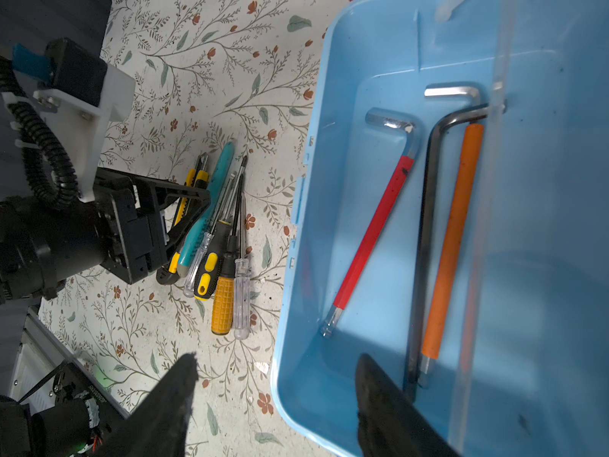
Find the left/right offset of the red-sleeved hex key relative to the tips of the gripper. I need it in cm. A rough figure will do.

Right 8cm.

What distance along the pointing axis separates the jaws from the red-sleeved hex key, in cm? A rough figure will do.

Around 12cm.

